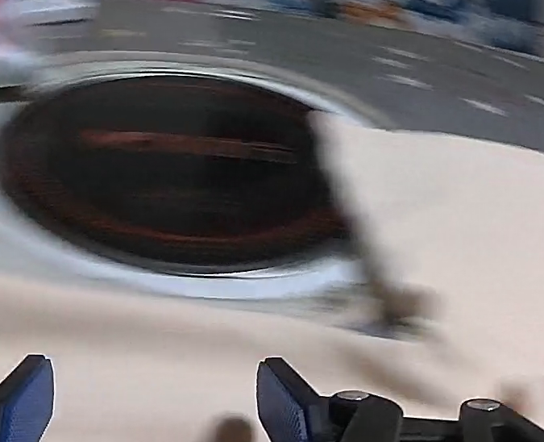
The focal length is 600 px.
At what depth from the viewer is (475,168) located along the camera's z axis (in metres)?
0.36

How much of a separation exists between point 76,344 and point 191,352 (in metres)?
0.04

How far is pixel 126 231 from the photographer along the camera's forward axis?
10.44 inches

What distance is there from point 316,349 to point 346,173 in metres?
0.14

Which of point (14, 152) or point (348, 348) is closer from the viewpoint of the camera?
point (348, 348)

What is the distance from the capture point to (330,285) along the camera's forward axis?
0.26 meters

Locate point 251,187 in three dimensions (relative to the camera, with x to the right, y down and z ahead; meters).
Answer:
(-0.011, -0.018, 0.318)

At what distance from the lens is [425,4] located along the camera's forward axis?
183.6 cm

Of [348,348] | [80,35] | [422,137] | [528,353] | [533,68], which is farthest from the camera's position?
[533,68]

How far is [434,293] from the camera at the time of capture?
246 mm

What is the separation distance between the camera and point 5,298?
0.19 meters

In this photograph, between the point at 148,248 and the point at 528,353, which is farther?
the point at 148,248

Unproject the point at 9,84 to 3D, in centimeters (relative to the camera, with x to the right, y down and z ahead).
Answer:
(-16.8, -9.0, 35.5)

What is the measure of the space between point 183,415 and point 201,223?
12.1 centimetres

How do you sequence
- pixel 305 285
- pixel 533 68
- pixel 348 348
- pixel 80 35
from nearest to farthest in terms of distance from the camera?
1. pixel 348 348
2. pixel 305 285
3. pixel 80 35
4. pixel 533 68

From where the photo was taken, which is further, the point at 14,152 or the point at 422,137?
the point at 422,137

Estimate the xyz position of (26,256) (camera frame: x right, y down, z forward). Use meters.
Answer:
(-0.103, 0.015, 0.237)

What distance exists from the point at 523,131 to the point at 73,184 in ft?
1.16

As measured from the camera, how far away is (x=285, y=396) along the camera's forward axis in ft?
0.40

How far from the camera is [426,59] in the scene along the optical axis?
1.892ft

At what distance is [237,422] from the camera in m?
0.18

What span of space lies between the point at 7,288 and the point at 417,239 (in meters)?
0.18

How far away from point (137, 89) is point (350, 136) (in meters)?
0.15
